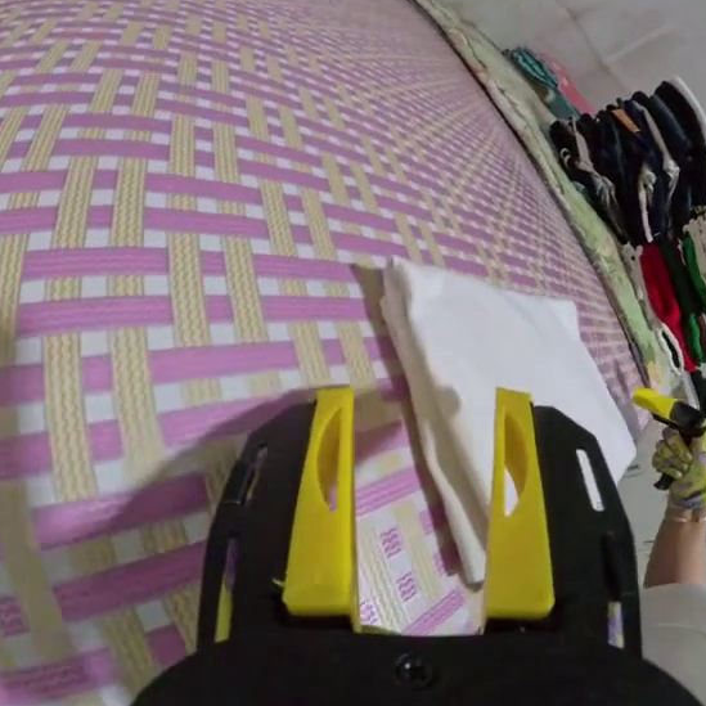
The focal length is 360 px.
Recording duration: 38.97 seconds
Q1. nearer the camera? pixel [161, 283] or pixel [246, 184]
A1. pixel [161, 283]

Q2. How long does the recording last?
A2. The recording lasts 38.97 seconds.

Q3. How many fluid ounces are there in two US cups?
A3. There are 16 US fluid ounces in two US cups.

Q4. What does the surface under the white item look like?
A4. It is a wide surface with a purple, cream and white woven pattern.

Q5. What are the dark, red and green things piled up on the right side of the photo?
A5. They appear to be piles of clothes.

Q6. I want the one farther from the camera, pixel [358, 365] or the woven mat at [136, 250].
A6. pixel [358, 365]

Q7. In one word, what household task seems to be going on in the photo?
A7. Folding

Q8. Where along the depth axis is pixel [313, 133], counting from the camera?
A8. 26.1 cm

